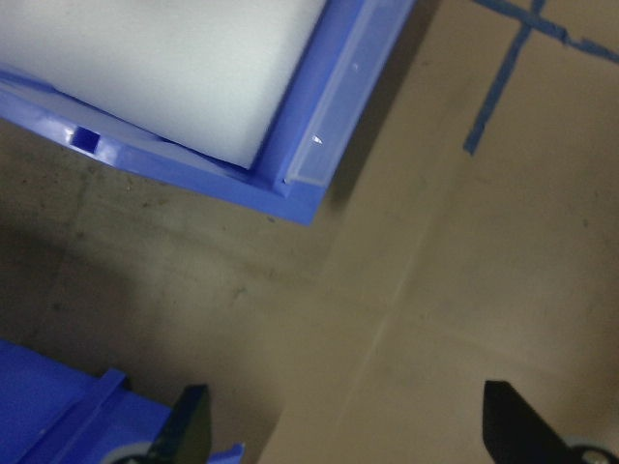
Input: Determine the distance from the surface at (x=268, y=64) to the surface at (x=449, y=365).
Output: Roughly 276 mm
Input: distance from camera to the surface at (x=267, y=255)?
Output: Roughly 350 mm
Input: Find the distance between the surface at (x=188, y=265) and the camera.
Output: Roughly 349 mm
